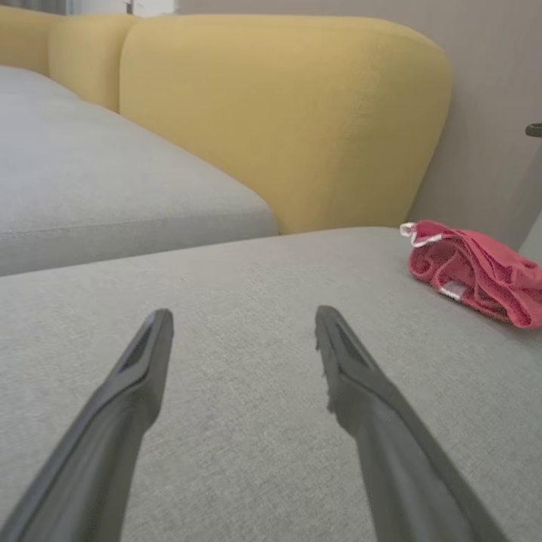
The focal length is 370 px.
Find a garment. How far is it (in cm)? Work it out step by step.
Position in the image: (473, 269)
Edge pixels: (474, 308), (503, 244)
Size in pixels = √((503 - 474)² + (308 - 244)²) = 70 px
Actual size ≈ 7.3 cm
Distance = focal length × actual size / size in pixels = 370 × 7.3 / 70 = 38.6 cm
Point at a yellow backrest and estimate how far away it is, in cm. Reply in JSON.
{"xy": [299, 100], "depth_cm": 68.8}
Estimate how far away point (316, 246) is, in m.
0.471
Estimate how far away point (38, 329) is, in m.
0.245
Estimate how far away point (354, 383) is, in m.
0.076
